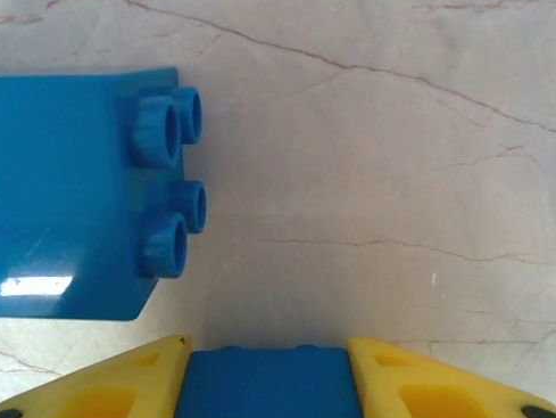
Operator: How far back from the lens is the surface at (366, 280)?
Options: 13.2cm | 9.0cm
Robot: 9.0cm
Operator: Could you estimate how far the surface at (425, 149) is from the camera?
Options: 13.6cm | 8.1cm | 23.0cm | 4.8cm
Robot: 8.1cm
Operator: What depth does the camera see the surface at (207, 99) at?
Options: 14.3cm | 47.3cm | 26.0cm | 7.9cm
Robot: 7.9cm
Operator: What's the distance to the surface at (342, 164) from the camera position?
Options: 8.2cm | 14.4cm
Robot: 8.2cm
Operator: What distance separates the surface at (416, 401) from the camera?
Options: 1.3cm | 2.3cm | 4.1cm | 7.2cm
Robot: 7.2cm
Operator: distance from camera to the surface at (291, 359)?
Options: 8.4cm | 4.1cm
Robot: 8.4cm
